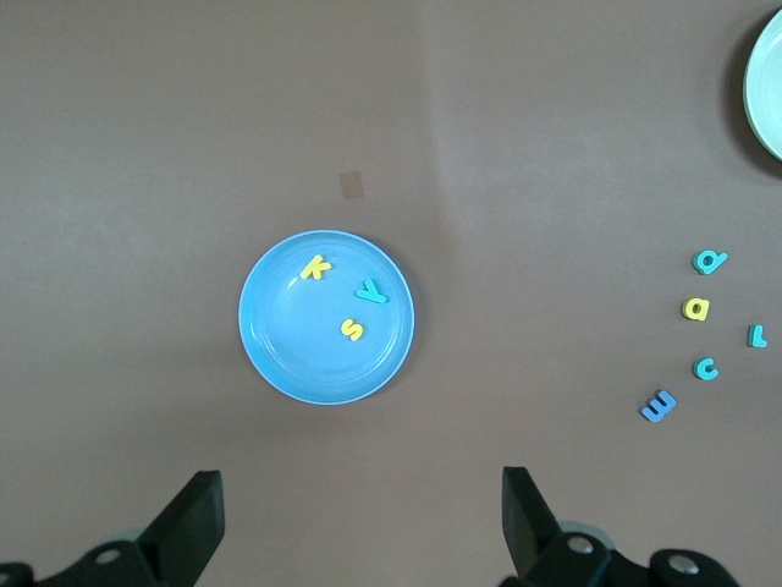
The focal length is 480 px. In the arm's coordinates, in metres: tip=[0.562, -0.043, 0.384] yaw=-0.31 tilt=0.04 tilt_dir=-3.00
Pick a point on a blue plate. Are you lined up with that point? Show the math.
Blue plate: pixel (293, 349)
Spot straight below the gripper: (398, 318)
Gap right in the image ≈ -0.122 m
Gap up in the image ≈ -0.035 m
Image right, in the arm's axes = (cos(yaw), sin(yaw)) = (cos(-0.31), sin(-0.31)) = (0.952, -0.305)
Image up, in the arm's axes = (-sin(yaw), cos(yaw)) = (0.305, 0.952)
Move = gap right * image right + gap up * image up = -0.122 * (0.952, -0.305) + (-0.035) * (0.305, 0.952) = (-0.127, 0.004) m
New position = tip + move = (0.562, -0.043) + (-0.127, 0.004) = (0.435, -0.039) m
Length of the move = sqrt((-0.127)^2 + 0.004^2) = 0.127 m
Lined up (within 0.02 m)? 0.127 >= 0.02, so no
